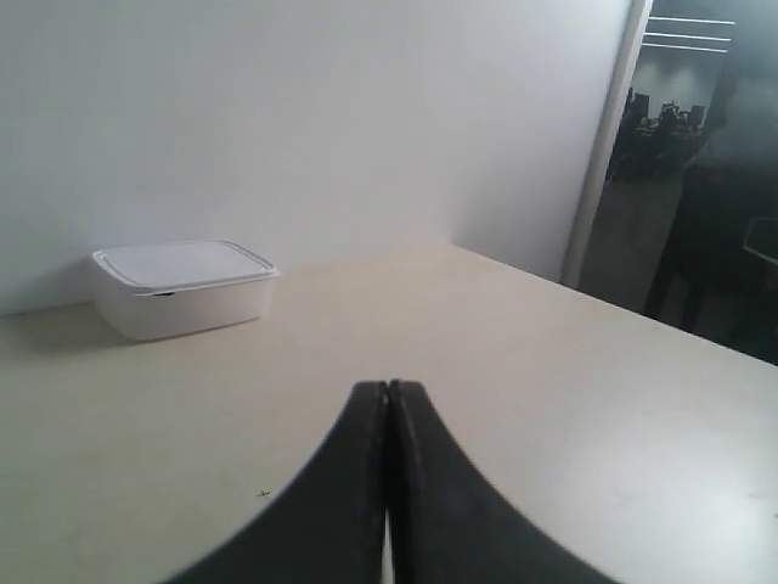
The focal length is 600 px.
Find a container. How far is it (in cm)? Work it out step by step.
Pixel: (181, 285)
Opposite edges: (92, 297), (272, 282)
Apparent size = sqrt((272 - 92)**2 + (297 - 282)**2) = 181 px
Physical size ~ 19.6 cm
Depth = focal length * physical size / apparent size = 600 * 19.6 / 181 = 65.0 cm
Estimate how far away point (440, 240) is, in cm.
115.9
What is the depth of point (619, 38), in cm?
135.7
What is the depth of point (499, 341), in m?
0.763
